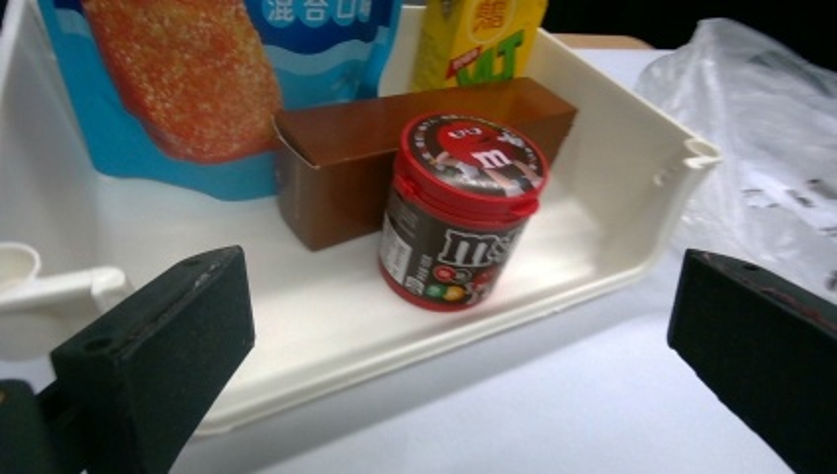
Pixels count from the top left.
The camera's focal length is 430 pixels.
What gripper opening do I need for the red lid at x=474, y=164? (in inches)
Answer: 2.4 in
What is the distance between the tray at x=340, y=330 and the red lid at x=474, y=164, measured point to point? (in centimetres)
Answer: 9.3 cm
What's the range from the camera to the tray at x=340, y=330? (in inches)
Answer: 7.5 in
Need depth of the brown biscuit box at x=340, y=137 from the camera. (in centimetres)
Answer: 19.9 cm
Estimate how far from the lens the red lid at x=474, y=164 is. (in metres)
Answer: 0.170 m
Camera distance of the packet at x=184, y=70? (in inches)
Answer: 7.2 in
